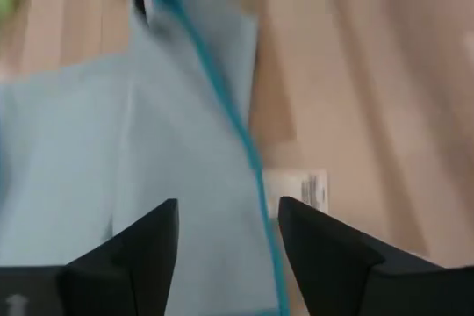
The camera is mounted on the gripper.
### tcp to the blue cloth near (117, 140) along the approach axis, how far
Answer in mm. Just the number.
95

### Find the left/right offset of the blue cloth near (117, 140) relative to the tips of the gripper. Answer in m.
left by 0.069

